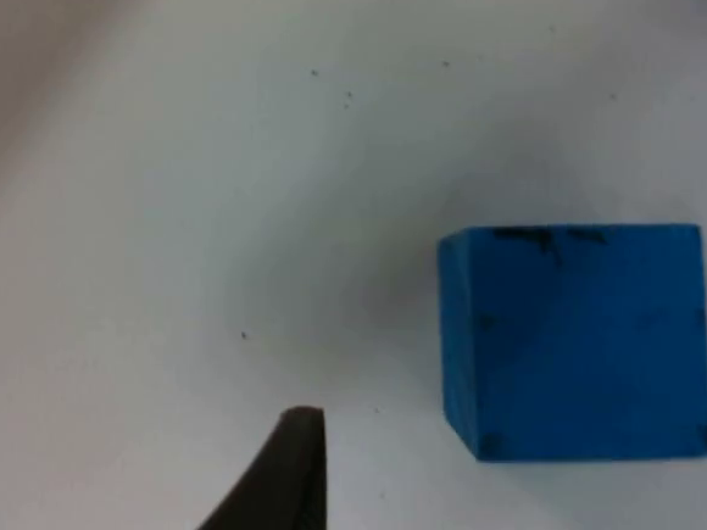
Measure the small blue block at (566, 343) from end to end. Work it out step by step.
Actual size ~ 6.1 cm
Endpoints: (443, 347), (706, 339)
Apparent size = sqrt((706 - 443)**2 + (347 - 339)**2) = 263 px
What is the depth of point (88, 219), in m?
0.200
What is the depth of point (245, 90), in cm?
20.3
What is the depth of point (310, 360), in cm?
20.0
